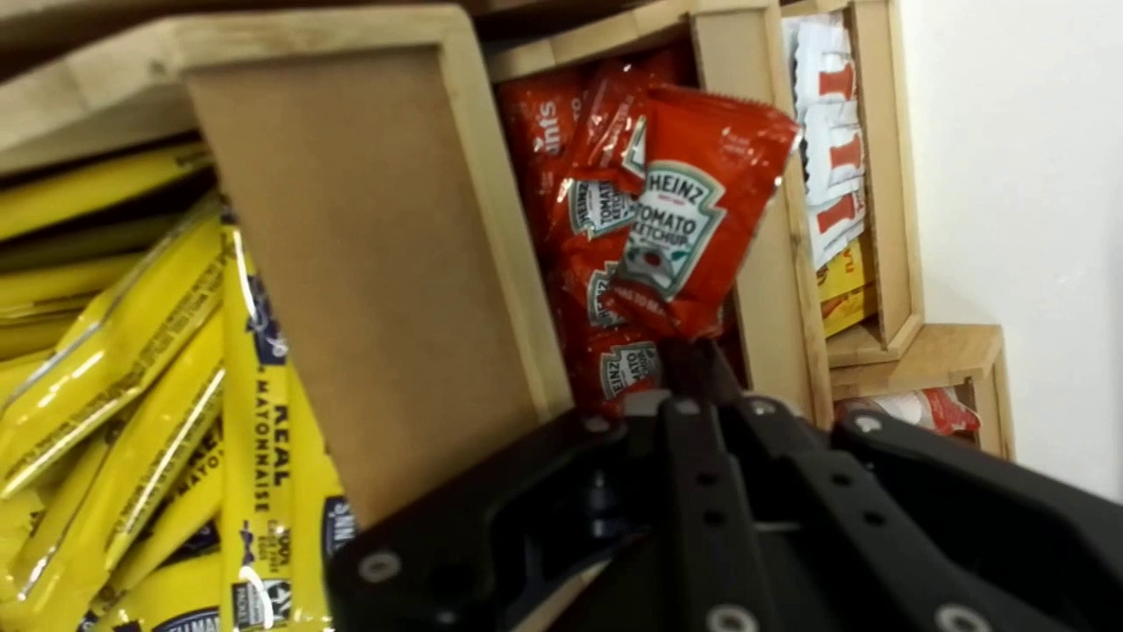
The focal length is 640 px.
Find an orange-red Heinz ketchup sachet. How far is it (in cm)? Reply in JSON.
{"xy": [723, 139], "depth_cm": 13.0}
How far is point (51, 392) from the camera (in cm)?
13.8
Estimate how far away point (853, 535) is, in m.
0.085
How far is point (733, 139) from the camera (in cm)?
13.0
